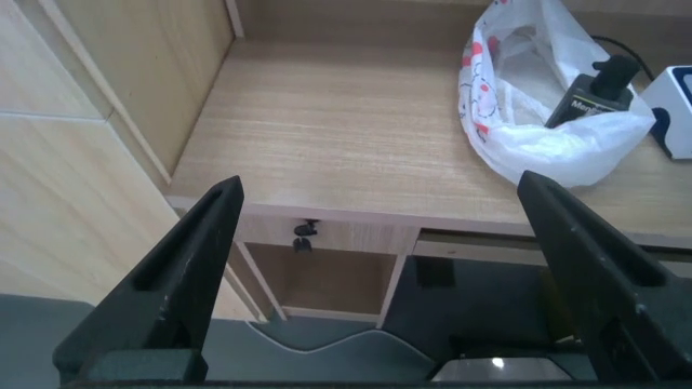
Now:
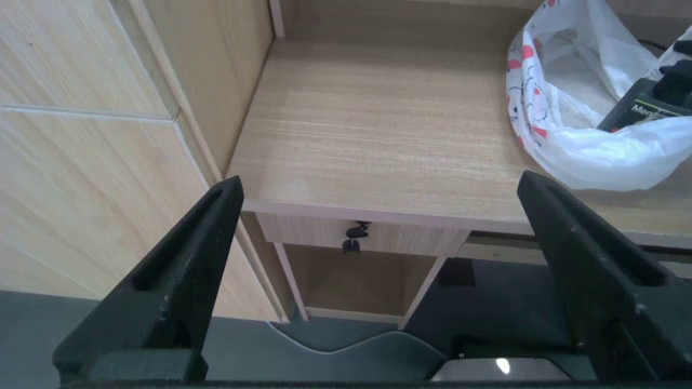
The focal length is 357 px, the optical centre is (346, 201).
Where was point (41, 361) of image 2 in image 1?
[20, 363]
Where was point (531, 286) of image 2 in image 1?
[511, 284]
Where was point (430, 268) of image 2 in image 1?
[394, 266]
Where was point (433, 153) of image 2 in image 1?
[381, 151]
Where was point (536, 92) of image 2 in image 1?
[485, 89]
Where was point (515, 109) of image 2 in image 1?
[463, 106]
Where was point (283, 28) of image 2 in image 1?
[243, 29]
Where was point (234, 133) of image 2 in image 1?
[183, 133]
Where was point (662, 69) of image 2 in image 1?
[595, 65]
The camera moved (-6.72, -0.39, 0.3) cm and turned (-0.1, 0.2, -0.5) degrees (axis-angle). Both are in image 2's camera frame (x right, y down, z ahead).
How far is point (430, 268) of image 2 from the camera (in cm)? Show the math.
Match in image 1: (394, 266)
Lens distortion: small
With the camera's turn undone = (394, 266) rotated by (0.1, -0.2, 0.5) degrees = (392, 266)
Shift in x = 392 - 430 = -38 px
Pixels from centre = 392 - 346 = 46 px
Depth = (focal length · move right - pixels from centre · move ahead) / shift = (357 · (-6.72) - 46 · 0.3) / (-38) = (-2399.04 - 13.8) / (-38) = -2412.84 / (-38) = 63.5 cm
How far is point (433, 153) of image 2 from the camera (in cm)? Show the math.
Match in image 1: (381, 151)
Lens distortion: small
With the camera's turn undone = (381, 151) rotated by (0.1, -0.2, 0.5) degrees = (380, 151)
Shift in x = 380 - 433 = -53 px
Pixels from centre = 380 - 346 = 34 px
Depth = (focal length · move right - pixels from centre · move ahead) / shift = (357 · (-6.72) - 34 · 0.3) / (-53) = (-2399.04 - 10.2) / (-53) = -2409.24 / (-53) = 45.5 cm
